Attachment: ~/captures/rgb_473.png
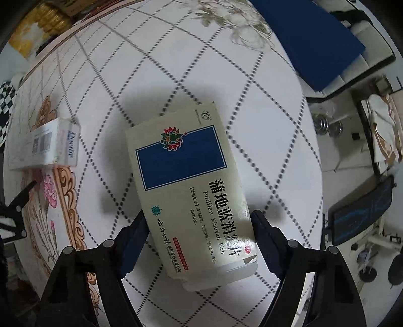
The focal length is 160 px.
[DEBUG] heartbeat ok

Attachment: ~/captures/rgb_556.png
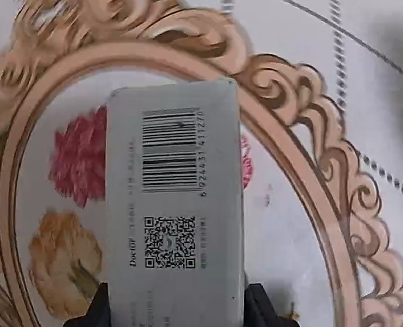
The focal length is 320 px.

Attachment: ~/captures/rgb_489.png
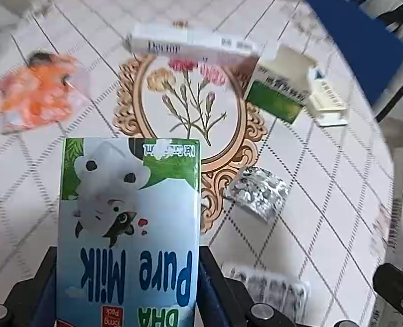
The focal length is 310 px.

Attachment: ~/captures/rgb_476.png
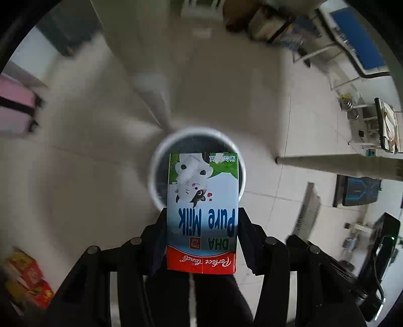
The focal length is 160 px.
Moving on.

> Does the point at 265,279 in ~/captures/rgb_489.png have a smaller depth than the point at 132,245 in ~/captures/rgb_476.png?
no
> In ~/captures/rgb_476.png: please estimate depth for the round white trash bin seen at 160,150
37.7 cm
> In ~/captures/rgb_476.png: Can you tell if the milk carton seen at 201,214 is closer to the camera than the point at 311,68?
yes
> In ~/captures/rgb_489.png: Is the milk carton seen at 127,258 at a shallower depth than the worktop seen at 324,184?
yes
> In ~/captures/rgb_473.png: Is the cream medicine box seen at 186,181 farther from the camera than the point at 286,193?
no
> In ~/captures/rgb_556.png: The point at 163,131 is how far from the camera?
10.4 cm
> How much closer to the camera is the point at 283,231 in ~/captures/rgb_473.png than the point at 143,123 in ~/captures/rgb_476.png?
45.9 cm
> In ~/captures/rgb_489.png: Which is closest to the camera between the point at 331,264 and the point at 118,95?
the point at 331,264
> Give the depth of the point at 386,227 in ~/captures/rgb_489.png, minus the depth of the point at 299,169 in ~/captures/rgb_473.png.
24.6 cm
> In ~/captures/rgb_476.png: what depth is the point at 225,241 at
9.2 cm
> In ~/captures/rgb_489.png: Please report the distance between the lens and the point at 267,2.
65.7 cm
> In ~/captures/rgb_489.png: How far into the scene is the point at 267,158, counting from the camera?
38.9 cm
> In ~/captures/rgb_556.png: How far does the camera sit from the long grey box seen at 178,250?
9.7 cm
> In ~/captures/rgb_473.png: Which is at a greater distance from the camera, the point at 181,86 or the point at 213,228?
the point at 181,86
